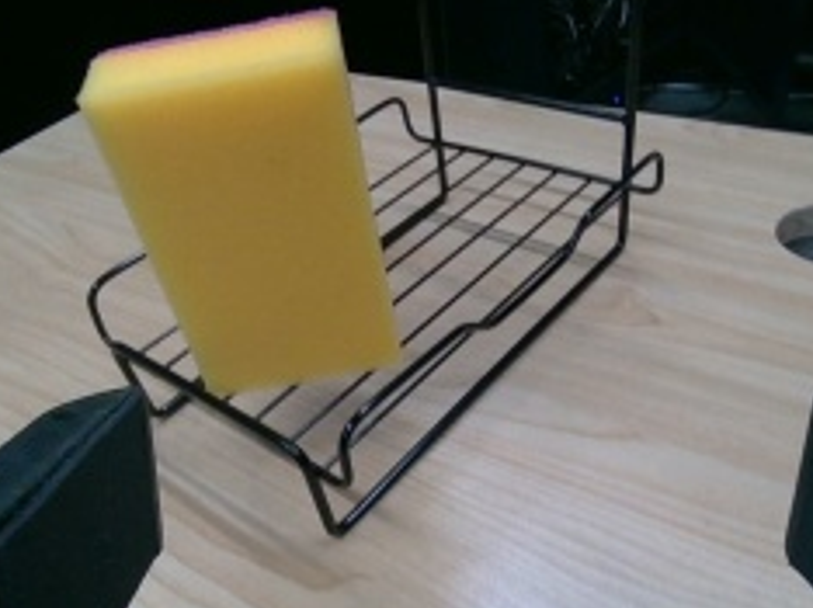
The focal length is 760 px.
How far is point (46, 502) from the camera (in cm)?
7.0
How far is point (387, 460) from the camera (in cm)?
28.0
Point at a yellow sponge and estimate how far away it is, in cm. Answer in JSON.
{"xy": [217, 109], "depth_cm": 19.8}
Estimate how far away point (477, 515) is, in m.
0.256
